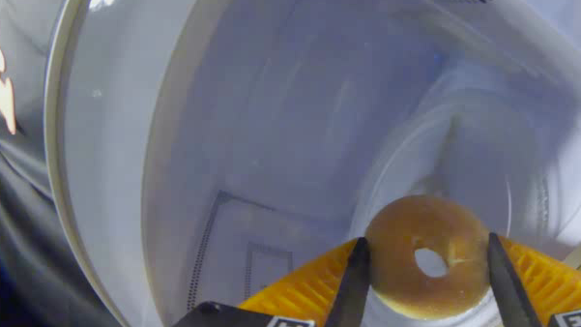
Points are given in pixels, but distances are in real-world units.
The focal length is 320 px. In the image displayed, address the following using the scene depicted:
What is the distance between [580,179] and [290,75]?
0.252m

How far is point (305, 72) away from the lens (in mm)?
280

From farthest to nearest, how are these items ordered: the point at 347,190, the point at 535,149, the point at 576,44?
1. the point at 347,190
2. the point at 535,149
3. the point at 576,44

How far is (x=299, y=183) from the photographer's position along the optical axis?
330mm

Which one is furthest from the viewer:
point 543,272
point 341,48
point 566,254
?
point 341,48

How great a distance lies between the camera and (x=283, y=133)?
0.310 meters

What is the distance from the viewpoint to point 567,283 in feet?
0.218

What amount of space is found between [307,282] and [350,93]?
22.9 cm

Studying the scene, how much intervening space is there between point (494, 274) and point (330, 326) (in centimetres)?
7.5

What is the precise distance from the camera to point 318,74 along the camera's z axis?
28.1 cm

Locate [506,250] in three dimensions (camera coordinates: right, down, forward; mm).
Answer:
(84, 46, 102)

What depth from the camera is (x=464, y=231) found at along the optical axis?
0.119 metres

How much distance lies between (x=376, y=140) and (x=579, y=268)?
23.3 cm

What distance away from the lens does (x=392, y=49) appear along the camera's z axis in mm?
263

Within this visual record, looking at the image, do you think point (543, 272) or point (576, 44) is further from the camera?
point (543, 272)

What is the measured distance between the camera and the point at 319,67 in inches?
10.94

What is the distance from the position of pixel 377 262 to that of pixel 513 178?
0.103m

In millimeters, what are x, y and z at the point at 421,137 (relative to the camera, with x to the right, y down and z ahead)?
(115, -25, 254)

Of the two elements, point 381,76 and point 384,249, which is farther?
point 381,76

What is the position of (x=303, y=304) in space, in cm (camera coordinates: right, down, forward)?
(-0.1, 5.3, 9.5)

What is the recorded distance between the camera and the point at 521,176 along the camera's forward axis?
0.144 metres

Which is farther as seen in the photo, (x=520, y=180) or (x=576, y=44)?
(x=520, y=180)

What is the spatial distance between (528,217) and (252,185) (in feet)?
0.848
